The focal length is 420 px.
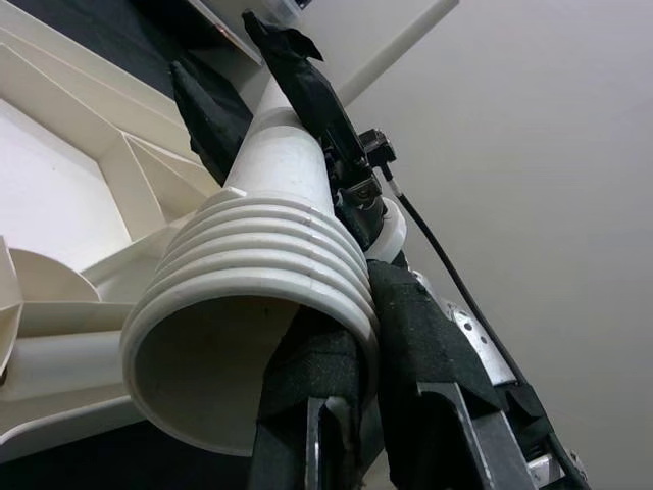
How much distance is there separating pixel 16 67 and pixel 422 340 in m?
0.359

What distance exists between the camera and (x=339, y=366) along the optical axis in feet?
0.202

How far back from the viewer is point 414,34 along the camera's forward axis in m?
0.837

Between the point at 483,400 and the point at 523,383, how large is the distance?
20.2cm

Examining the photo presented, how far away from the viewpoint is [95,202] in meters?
0.300

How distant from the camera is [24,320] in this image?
177 mm

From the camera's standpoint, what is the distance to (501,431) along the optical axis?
0.061 m

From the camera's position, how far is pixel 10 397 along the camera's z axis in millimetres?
165

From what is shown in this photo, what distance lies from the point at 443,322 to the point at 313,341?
2.3 centimetres

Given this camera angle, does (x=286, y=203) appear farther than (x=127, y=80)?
No

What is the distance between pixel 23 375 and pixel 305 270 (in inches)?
6.53

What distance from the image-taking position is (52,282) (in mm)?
201

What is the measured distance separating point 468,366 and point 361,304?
0.020 metres

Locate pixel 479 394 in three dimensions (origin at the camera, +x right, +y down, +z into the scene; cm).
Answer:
(2.1, 2.1, 6.1)

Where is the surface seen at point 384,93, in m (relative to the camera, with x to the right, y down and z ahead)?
(0.102, -0.313, 0.855)

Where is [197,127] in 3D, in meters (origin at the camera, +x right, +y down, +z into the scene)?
(-0.057, -0.050, 0.176)

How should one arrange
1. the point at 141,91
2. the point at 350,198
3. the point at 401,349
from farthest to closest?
1. the point at 141,91
2. the point at 350,198
3. the point at 401,349

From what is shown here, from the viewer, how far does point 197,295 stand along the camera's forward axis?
0.064m

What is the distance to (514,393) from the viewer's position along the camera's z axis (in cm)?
22.4

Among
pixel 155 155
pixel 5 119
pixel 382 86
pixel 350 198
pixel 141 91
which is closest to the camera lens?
pixel 350 198

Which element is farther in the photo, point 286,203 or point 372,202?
point 372,202

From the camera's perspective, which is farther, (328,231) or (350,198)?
(350,198)
